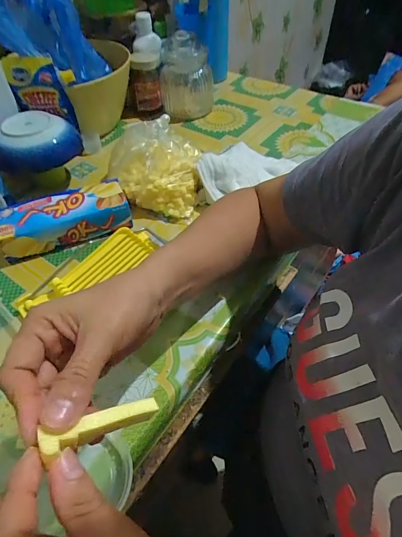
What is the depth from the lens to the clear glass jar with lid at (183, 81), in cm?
66.1
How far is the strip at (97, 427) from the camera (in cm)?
18.3
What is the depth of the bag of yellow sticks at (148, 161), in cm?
50.8
